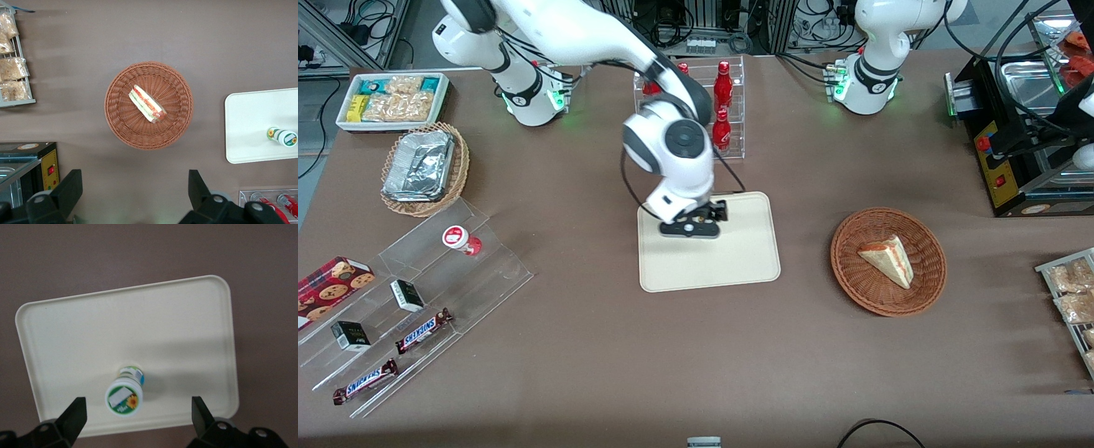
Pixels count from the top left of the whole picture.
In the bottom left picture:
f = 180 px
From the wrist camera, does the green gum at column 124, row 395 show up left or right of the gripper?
left
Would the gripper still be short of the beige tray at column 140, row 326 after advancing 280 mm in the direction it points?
no
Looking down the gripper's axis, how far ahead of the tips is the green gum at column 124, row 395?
93 mm
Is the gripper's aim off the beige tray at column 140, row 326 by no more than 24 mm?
no
